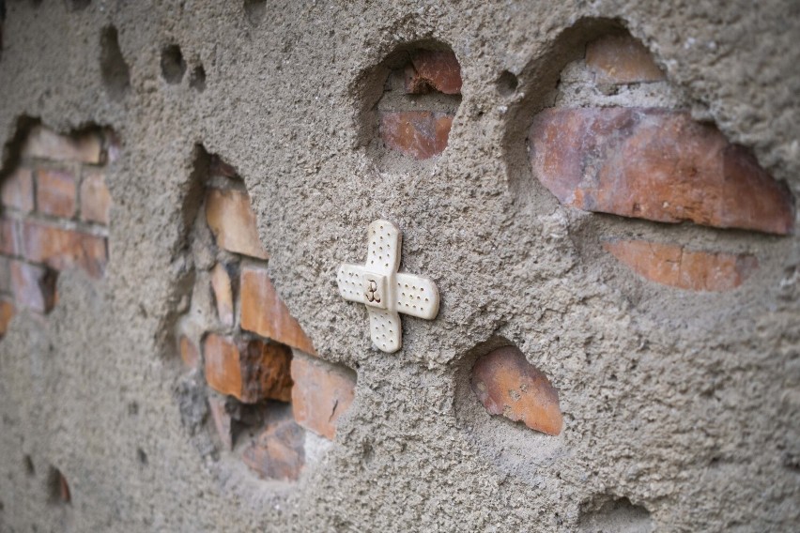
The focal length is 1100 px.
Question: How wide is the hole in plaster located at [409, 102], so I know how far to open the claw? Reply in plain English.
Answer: The hole in plaster located at [409, 102] has a width of 6.7 cm.

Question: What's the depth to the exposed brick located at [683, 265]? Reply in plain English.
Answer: The exposed brick located at [683, 265] has a depth from the camera of 60.1 cm.

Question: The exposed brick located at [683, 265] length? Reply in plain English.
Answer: Physically, the exposed brick located at [683, 265] is about 8.1 cm in length.

